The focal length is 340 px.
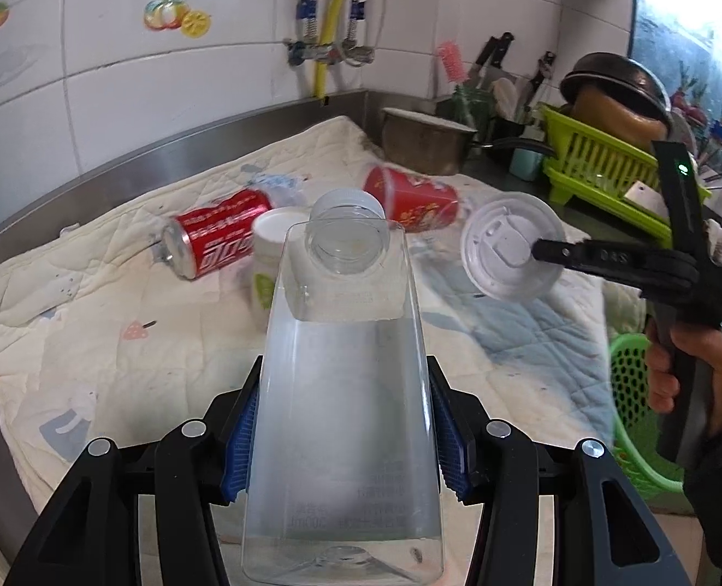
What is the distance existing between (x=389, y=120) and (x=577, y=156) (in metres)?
0.373

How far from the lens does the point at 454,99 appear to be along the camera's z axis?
0.649 meters

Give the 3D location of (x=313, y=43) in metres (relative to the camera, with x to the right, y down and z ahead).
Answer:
(-0.072, -0.400, 0.428)

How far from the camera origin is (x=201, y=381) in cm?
22.2

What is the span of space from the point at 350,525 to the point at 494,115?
848 millimetres

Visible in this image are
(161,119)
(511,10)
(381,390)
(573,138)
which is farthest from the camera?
(511,10)

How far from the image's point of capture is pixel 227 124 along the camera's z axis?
14.80 inches

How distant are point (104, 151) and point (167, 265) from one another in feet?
0.486

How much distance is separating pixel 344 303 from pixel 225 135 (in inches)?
14.91

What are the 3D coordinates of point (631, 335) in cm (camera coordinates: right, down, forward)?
(42.3, 7.2, 39.7)

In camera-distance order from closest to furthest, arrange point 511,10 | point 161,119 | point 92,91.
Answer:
point 92,91 < point 161,119 < point 511,10

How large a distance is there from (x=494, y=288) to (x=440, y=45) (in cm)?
61.6

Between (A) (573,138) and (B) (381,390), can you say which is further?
(A) (573,138)

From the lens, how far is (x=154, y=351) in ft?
0.764

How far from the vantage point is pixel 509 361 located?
26.5 centimetres

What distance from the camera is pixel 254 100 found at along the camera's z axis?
42.6 centimetres

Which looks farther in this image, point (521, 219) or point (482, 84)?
point (482, 84)

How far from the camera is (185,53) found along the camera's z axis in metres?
0.282

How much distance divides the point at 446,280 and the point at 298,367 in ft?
0.873

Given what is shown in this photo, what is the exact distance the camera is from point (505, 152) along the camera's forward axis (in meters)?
0.701

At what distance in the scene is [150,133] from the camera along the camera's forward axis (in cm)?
29.8

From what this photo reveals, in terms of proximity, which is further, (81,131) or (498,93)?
(498,93)

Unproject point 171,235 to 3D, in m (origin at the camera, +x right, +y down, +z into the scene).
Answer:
(-0.171, -0.050, 0.268)
